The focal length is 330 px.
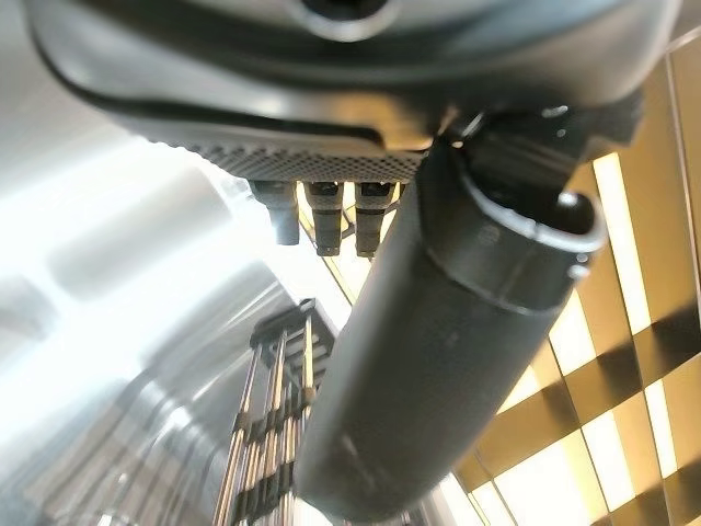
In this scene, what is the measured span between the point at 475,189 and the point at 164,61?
45 mm

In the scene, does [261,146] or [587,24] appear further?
[261,146]

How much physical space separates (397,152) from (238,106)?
28 millimetres

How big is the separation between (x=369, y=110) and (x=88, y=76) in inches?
1.55

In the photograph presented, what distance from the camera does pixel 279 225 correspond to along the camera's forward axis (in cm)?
12.7

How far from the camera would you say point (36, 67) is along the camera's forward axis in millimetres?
310

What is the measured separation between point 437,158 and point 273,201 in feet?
0.244

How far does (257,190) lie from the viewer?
0.107 meters

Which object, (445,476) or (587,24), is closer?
(587,24)

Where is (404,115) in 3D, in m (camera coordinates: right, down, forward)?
(0.006, -0.024, 0.050)

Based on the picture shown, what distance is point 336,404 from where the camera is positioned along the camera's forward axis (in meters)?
0.065

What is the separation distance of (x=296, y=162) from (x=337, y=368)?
0.142ft

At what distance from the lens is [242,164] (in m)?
0.073

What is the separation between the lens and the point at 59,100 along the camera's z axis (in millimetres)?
322

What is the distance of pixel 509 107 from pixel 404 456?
6.0 cm

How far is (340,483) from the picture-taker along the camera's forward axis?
6.6 centimetres

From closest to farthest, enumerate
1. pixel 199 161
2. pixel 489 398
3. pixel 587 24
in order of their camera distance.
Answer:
1. pixel 587 24
2. pixel 489 398
3. pixel 199 161

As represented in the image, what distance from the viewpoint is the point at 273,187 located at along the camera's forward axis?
10.6 cm

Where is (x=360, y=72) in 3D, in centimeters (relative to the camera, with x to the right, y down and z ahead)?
(-0.1, -2.6, 4.3)

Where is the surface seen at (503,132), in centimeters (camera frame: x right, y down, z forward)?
(2.0, -2.1, 5.0)

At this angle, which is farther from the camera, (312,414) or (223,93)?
(312,414)

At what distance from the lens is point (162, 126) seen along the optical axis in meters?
0.053

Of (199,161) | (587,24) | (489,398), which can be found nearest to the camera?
(587,24)
